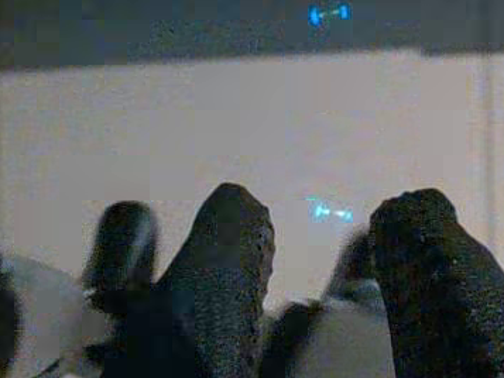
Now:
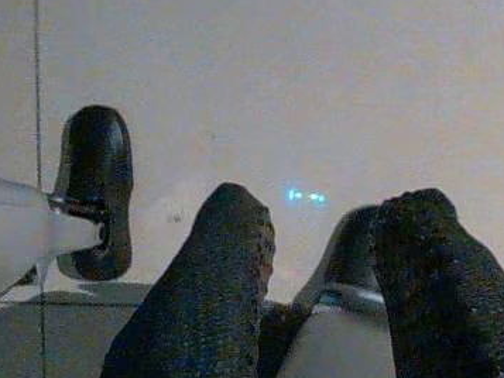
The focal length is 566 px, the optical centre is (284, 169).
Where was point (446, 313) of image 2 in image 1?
on the gripper
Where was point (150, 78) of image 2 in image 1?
[102, 171]
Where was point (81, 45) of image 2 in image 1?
[38, 140]
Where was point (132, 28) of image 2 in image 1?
[84, 124]
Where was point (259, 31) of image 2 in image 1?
[202, 127]
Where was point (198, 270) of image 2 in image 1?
on the gripper
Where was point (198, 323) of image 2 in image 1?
on the gripper
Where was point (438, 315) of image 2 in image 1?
on the gripper
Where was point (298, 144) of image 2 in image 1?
hidden
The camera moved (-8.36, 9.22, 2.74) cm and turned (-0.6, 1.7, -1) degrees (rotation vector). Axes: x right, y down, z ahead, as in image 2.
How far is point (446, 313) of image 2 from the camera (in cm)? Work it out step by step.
In image 1: it moves with the camera, so can't triangulate
Depth ≈ 6.9 cm
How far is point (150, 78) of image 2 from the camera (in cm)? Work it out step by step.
In image 1: (102, 171)
Lens distortion: small
With the camera's turn undone = (102, 171) rotated by (0.6, -1.7, 1) degrees = (83, 162)
Shift in y = 162 - 78 = 84 px
Pixels from centre = 162 - 169 = -7 px
Depth = (focal length · move down - pixels from centre · move ahead) / shift = (566 · 9.22 - (-7) · 2.74) / 84 = (5218.52 - (-19.18)) / 84 = 5237.7 / 84 = 62.4 cm
